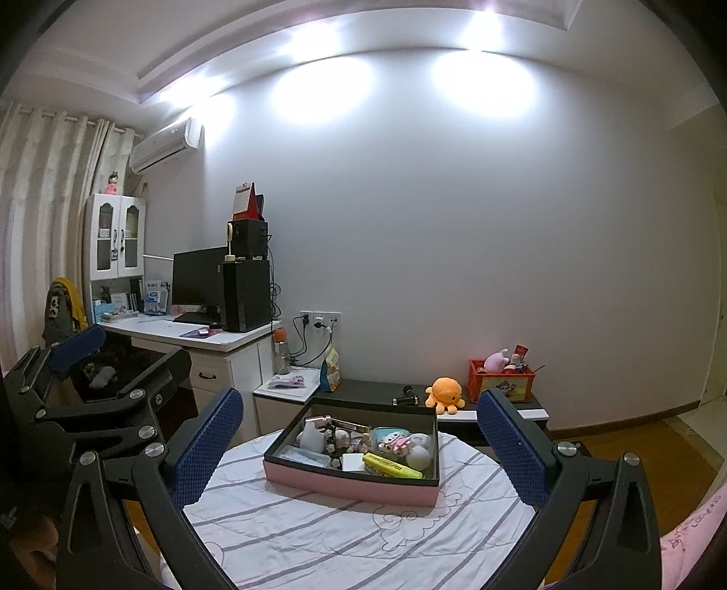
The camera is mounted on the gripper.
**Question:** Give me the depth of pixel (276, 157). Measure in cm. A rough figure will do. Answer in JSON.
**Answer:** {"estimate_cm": 148}

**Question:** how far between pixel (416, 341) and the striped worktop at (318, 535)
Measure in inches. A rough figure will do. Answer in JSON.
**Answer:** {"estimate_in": 49}

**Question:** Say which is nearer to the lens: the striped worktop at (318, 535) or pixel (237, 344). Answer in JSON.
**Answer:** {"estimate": "striped worktop at (318, 535)"}

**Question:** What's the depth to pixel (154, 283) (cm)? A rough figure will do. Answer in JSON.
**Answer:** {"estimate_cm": 185}

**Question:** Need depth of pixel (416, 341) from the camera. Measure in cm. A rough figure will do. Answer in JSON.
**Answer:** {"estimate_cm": 146}

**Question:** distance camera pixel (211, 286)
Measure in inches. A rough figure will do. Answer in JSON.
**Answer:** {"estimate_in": 59}

